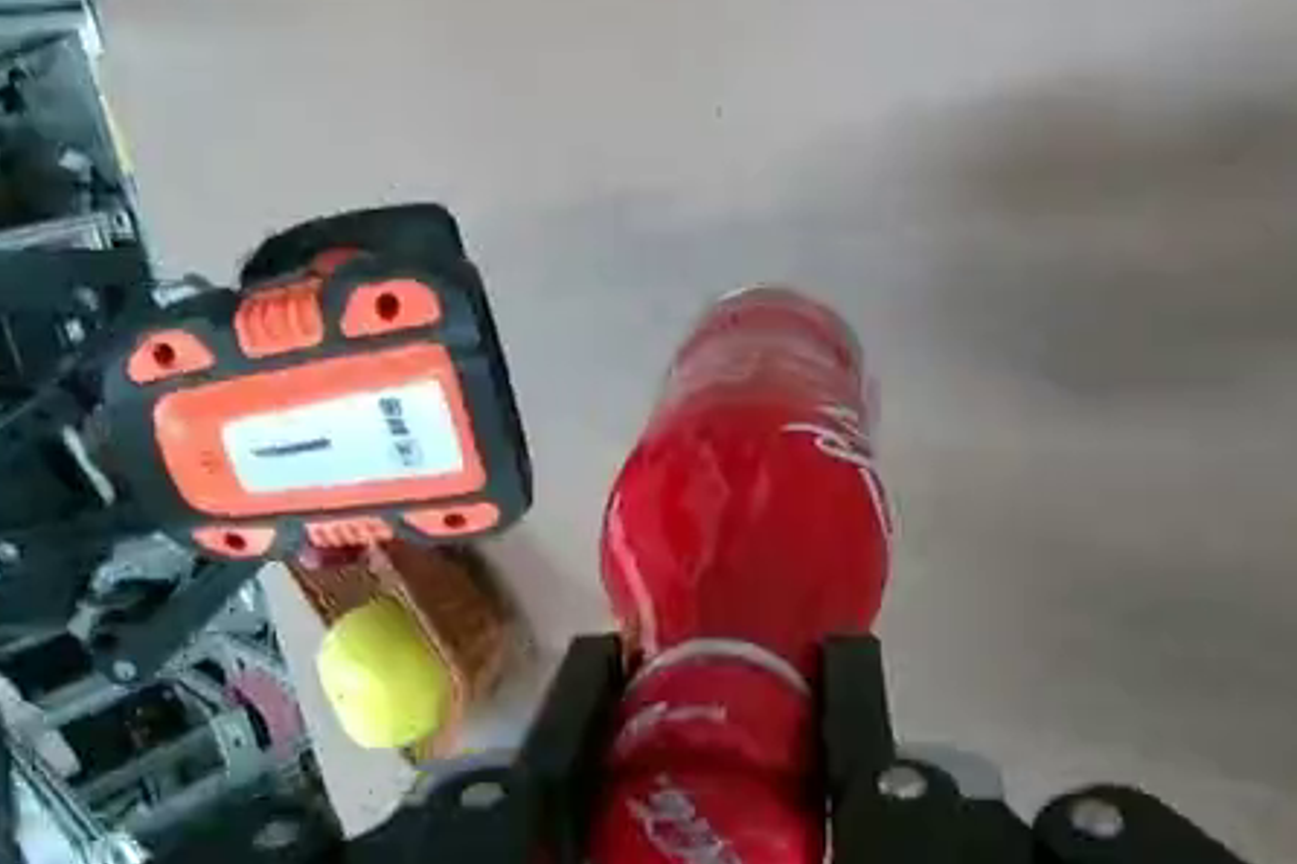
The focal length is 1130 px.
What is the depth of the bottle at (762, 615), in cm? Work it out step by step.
Physical span ≈ 4.0 cm
Opposite edges: (612, 611), (877, 619)
Span in pixels = sqrt((877 - 612)^2 + (619 - 611)^2) = 265 px
Distance = focal length * physical span / span in pixels = 1130 * 4.0 / 265 = 17.1 cm
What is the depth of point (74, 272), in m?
0.30
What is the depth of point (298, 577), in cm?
100.1
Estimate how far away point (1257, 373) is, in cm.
39.3
